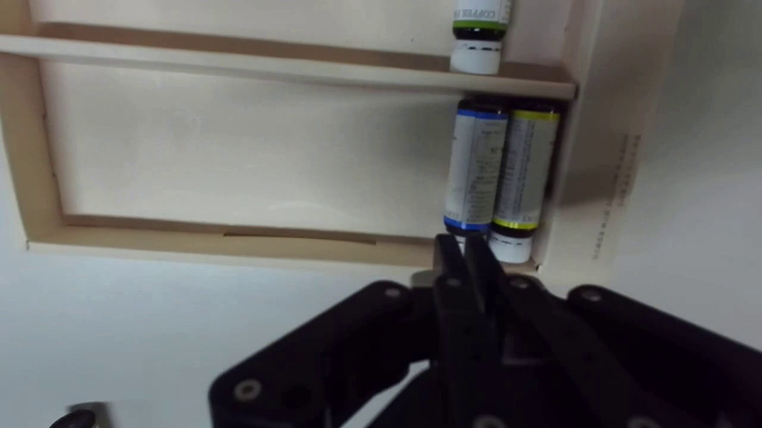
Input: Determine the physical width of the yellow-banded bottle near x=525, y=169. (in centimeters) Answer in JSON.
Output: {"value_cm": 2}
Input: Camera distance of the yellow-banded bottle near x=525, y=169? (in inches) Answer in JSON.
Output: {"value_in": 8}
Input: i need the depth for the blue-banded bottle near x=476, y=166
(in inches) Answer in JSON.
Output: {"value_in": 8}
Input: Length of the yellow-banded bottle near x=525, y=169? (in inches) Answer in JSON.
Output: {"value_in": 3}
